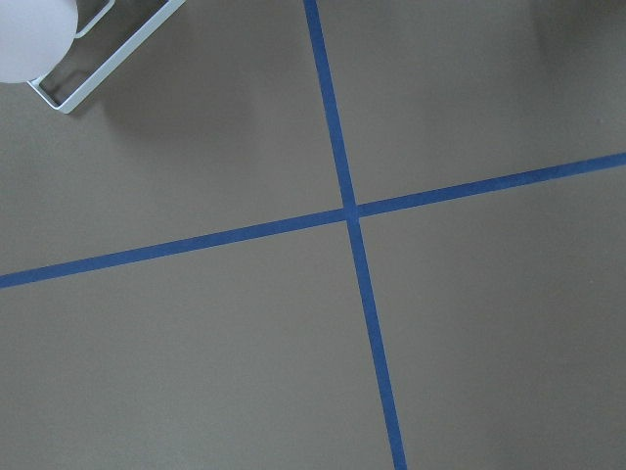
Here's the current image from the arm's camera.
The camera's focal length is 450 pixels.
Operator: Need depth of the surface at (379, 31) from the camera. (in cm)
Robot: Estimated at 35.0 cm.
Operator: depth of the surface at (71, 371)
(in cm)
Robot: Roughly 35.9 cm from the viewpoint.
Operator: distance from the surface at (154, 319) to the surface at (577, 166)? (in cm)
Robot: 35.2 cm
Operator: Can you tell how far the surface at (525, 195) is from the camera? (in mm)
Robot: It's 354 mm away.
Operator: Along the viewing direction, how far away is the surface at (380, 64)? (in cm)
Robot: 35.1 cm, roughly.
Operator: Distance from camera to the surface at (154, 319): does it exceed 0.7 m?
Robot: no
